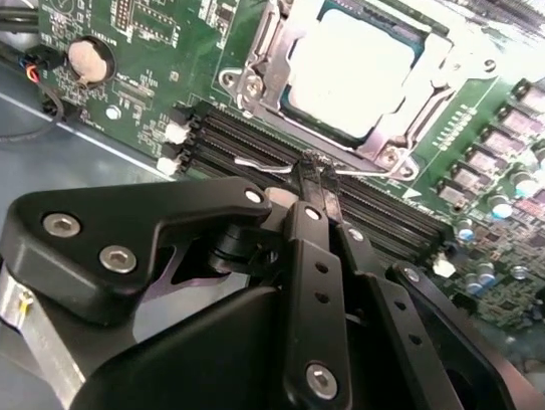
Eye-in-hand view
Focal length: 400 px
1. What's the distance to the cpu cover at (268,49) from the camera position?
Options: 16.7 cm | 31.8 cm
16.7 cm
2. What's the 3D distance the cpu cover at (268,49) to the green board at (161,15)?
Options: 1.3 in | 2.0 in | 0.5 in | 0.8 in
2.0 in
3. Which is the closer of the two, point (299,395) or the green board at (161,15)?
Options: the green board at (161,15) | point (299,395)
point (299,395)
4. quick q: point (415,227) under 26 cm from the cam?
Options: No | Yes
Yes
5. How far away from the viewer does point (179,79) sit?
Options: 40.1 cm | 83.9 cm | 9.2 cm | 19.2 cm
19.2 cm
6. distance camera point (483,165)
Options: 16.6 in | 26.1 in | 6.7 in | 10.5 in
6.7 in
